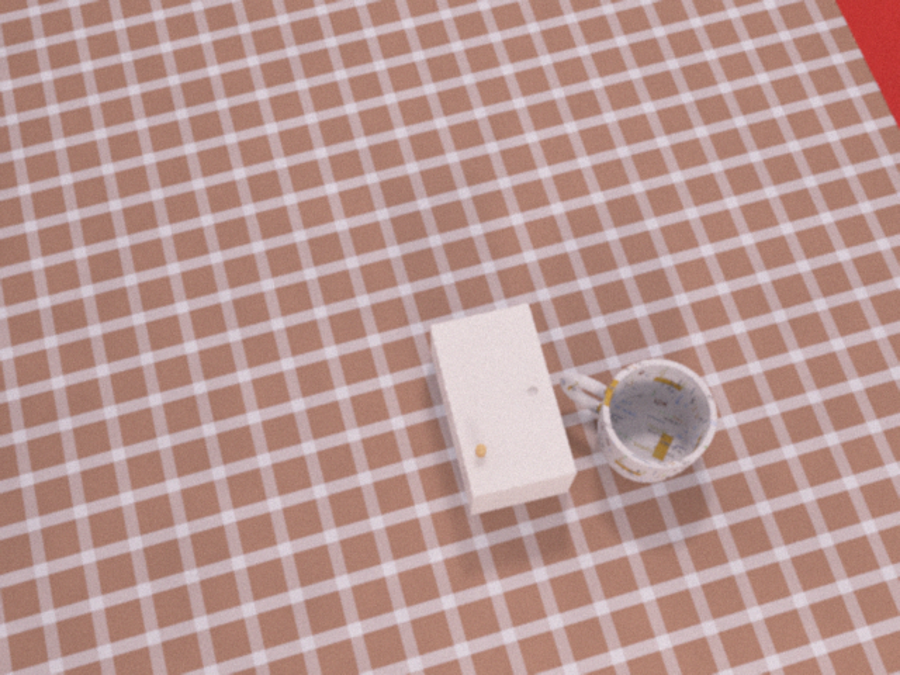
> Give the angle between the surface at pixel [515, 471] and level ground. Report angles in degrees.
0
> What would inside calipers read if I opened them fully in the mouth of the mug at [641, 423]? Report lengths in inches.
3
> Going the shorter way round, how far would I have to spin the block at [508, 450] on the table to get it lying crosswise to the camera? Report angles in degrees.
76
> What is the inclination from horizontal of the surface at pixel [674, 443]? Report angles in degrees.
0
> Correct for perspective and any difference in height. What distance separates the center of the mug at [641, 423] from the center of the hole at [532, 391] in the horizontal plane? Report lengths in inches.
4
